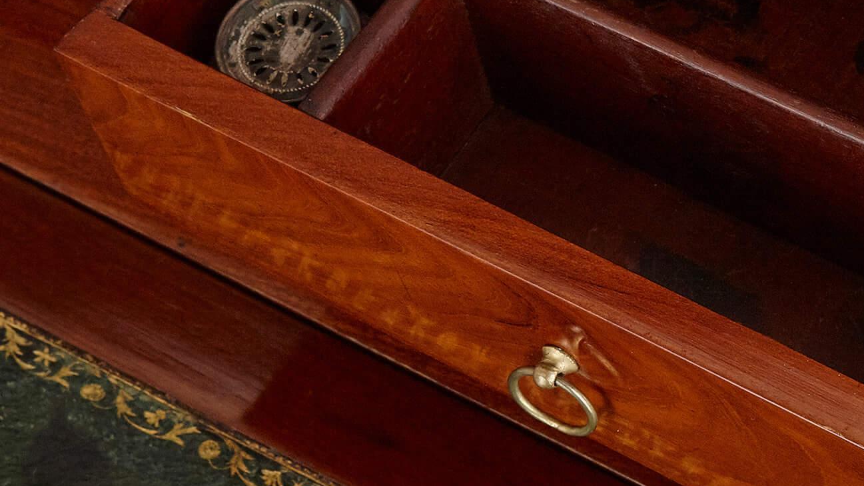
**I'd like the distance from the camera to the brass ring pull. Round it.**
71 cm

**depth of the point at <383, 375>
Round it.**
82 cm

**The point at <102, 461> — depth? Round it.**
81 cm

**distance from camera to the point at <12, 415>? Round it.**
82 cm

**Estimate how far from the lens the point at <71, 316> is. Round it.**
83 cm

